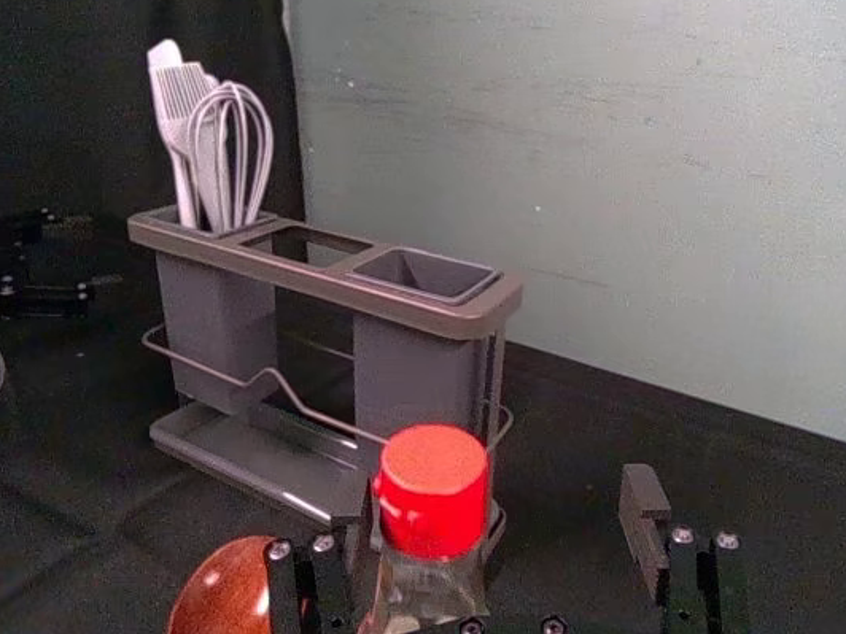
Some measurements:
The breadth of the red cap at pixel (431,479) is about 3cm.
The red cap at pixel (431,479) is at a depth of 16cm.
